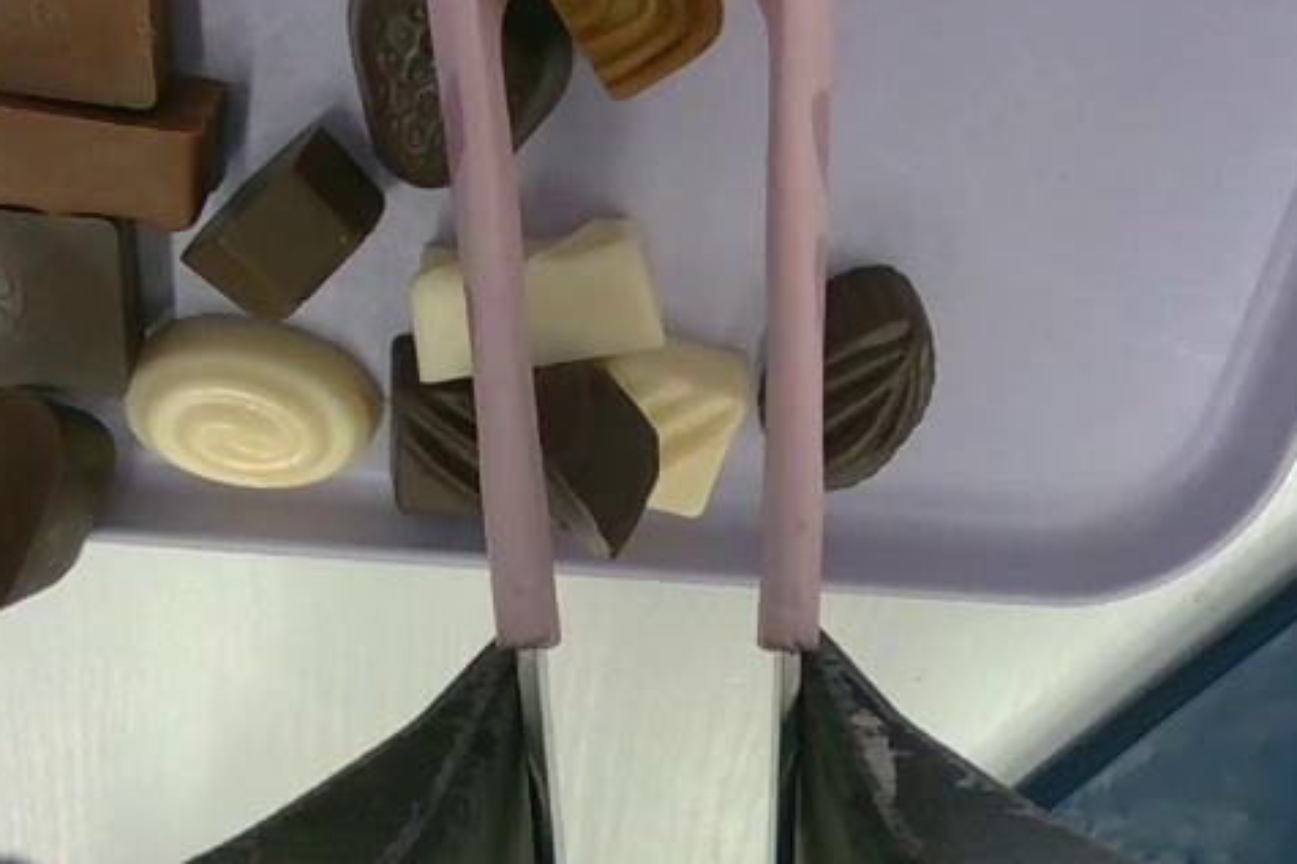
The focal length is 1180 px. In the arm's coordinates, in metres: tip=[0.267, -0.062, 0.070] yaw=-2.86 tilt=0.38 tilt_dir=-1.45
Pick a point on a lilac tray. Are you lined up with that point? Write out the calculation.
Lilac tray: pixel (1162, 23)
Spot straight below the gripper: (646, 479)
Offset right in the picture ≈ 0.078 m
Offset up in the picture ≈ 0.066 m
Picture right, in the arm's axes = (cos(yaw), sin(yaw)) = (cos(-2.86), sin(-2.86)) = (-0.961, -0.278)
Picture up, in the arm's axes = (-sin(yaw), cos(yaw)) = (0.278, -0.961)
Move = offset right · picture right + offset up · picture up = 0.078 · (-0.961, -0.278) + 0.066 · (0.278, -0.961) = (-0.057, -0.085) m
Goal = tip + move = (0.267, -0.062) + (-0.057, -0.085) = (0.210, -0.147) m
Length of the move = √((-0.057)² + (-0.085)²) = 0.102 m
Lined up (within 0.02 m)? 0.102 ≥ 0.02, so no
